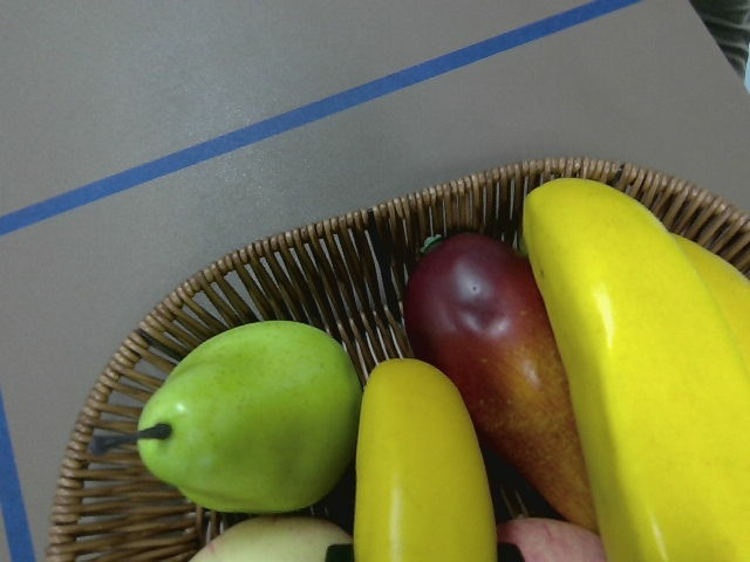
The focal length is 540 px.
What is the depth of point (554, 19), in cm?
29.4
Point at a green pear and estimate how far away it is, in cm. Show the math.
Location: (252, 411)
Edges: (236, 512), (260, 322)
Size in the image = √((260 − 236)² + (512 − 322)²) = 192 px
True size ≈ 6.4 cm
Distance from the camera = focal length × true size ÷ size in the image = 540 × 6.4 ÷ 192 = 18.0 cm
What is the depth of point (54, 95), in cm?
28.9
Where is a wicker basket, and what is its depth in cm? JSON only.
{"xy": [293, 268], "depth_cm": 22.6}
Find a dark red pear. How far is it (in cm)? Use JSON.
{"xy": [492, 340], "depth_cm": 18.4}
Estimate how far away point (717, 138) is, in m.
0.275
